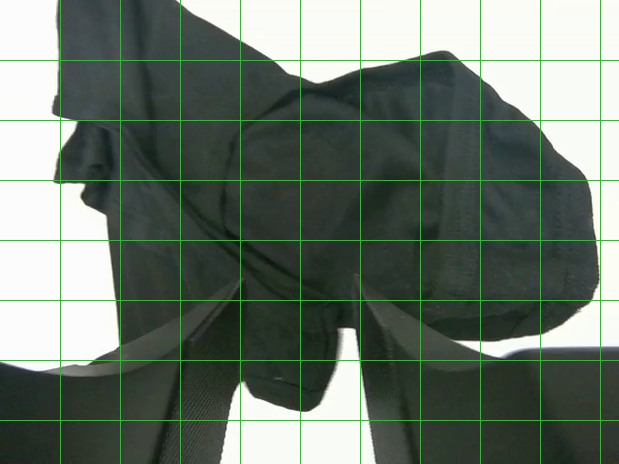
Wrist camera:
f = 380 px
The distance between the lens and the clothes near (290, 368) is two hundred sixteen millimetres.
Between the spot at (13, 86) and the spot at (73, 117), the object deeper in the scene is the spot at (13, 86).
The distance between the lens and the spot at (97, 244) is three hundred sixteen millimetres.
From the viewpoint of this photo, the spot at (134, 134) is two hundred sixty-eight millimetres away.
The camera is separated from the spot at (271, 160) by two hundred twenty-two millimetres.
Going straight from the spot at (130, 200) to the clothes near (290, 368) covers one hundred sixty-seven millimetres.
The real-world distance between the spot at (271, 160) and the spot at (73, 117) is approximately one hundred seventy-eight millimetres.
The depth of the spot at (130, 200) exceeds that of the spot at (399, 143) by ninety millimetres.
